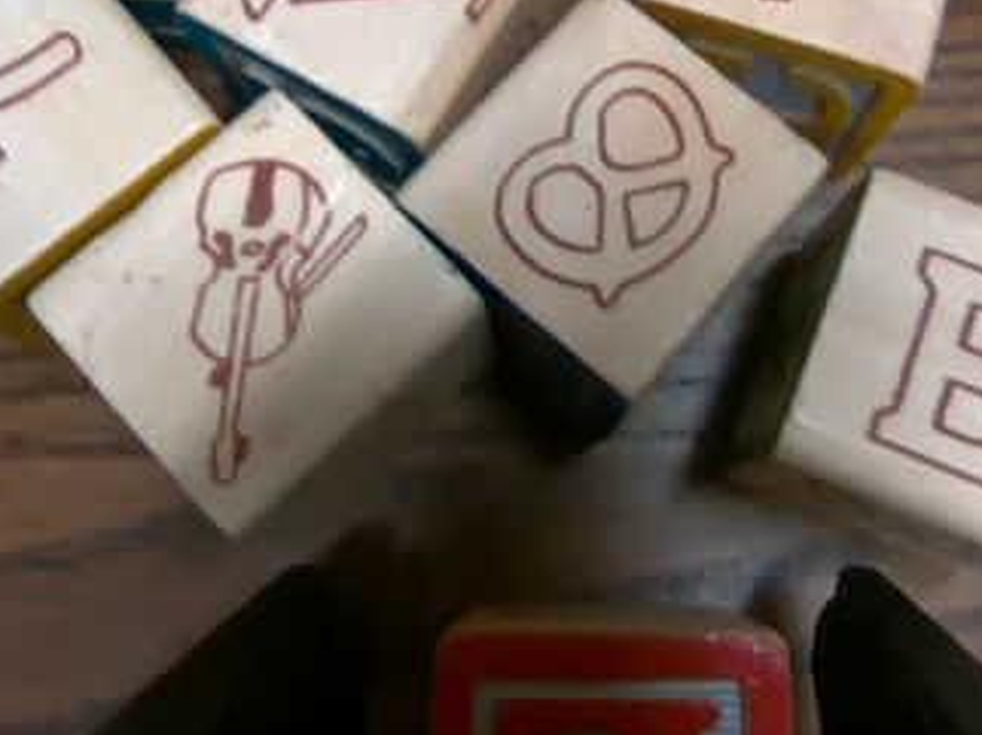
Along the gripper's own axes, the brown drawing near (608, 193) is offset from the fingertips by 1 centimeter right, 4 centimeters up and 2 centimeters forward.
